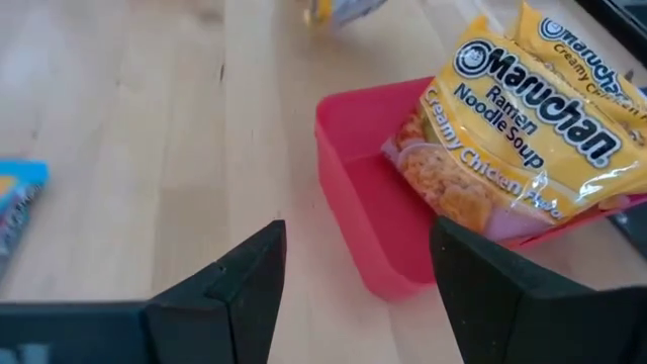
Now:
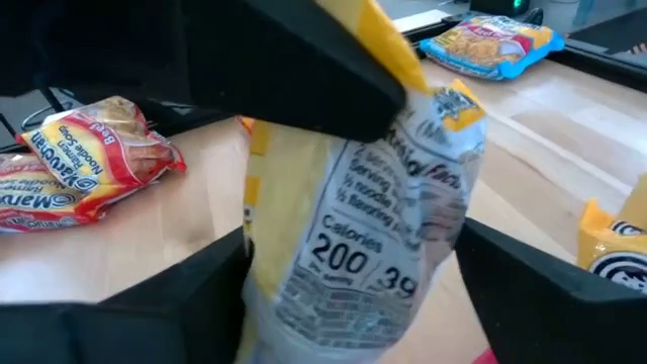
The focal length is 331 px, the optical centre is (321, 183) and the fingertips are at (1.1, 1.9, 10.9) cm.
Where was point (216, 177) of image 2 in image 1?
out of view
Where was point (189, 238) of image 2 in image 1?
[201, 13]
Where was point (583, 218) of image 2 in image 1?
[471, 24]
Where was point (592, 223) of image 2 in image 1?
[475, 26]
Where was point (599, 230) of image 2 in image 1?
[476, 30]
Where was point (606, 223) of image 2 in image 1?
[481, 27]
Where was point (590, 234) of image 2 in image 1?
[470, 31]
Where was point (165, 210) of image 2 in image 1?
out of view
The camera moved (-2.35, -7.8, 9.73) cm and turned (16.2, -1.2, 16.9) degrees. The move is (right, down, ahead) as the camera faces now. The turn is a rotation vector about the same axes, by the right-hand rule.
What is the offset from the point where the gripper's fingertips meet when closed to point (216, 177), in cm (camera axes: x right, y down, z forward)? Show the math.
Same point in image 1: out of view, so can't triangulate
Depth ~ 34.4 cm
Right of the camera = (x - centre x) * depth / focal length = (216 - 321) * 34.4 / 331 = -10.9 cm
Down from the camera = (y - centre y) * depth / focal length = (177 - 183) * 34.4 / 331 = -0.6 cm
From the fingertips = (right, down, depth) - fingertips = (-10.9, -0.6, 34.4) - (1.1, 1.9, 10.9) = (-12.0, -2.5, 23.5) cm
If I closed now, would that point be between the fingertips? no
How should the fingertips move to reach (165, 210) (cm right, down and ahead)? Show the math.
Same point in image 1: out of view, so can't triangulate
Depth ~ 31.7 cm
Right of the camera ~ -15.1 cm
Down from the camera ~ 2.7 cm
From the fingertips = (right, down, depth) - fingertips = (-15.1, 2.7, 31.7) - (1.1, 1.9, 10.9) = (-16.2, 0.8, 20.8) cm
If I closed now, would that point be between the fingertips? no
